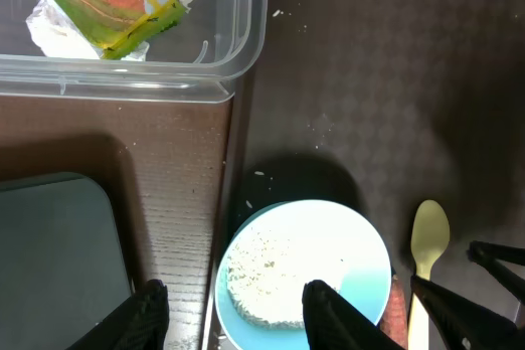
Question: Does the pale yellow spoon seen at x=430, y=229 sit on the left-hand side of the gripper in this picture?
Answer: no

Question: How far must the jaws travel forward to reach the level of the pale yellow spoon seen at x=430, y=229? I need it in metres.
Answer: approx. 0.156 metres

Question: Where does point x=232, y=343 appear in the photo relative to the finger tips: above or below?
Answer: below

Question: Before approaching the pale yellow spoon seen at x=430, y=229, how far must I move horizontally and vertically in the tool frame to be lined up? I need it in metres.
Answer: right by 0.165 metres, down by 0.083 metres

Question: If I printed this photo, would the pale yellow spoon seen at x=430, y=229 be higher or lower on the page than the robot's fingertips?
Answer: higher

